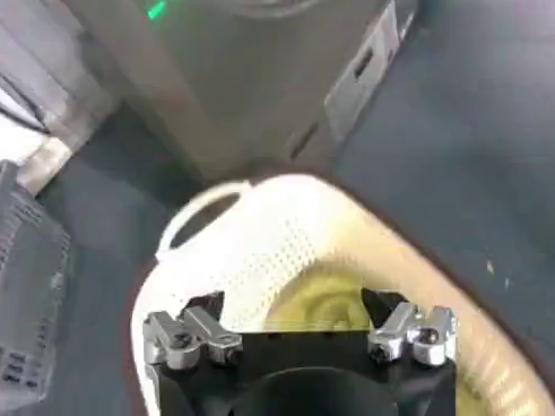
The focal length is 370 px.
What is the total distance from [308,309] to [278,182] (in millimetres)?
140

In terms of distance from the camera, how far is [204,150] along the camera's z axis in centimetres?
41.2

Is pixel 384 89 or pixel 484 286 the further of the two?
pixel 384 89

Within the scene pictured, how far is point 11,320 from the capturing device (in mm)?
462

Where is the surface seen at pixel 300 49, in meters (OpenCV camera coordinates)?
(0.027, -0.189, 0.446)

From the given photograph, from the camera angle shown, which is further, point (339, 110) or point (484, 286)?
point (339, 110)

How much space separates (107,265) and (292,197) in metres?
0.355

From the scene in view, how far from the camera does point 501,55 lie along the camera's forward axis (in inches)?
21.53

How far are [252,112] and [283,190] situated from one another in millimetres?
119

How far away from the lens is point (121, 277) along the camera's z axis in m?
0.551

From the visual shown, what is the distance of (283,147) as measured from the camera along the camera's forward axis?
0.479 meters

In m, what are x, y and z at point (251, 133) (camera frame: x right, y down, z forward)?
(-0.030, -0.087, 0.440)

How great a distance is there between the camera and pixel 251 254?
15.77 inches

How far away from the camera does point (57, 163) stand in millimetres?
755

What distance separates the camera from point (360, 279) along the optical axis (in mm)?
380

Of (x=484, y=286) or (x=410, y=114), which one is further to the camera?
(x=410, y=114)

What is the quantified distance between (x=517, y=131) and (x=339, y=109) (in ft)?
0.750

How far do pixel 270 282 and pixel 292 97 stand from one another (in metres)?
0.225

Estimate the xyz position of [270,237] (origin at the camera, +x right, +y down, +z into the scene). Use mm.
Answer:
(-7, 32, 398)

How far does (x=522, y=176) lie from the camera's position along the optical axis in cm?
43.4

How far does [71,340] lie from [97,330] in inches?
1.62
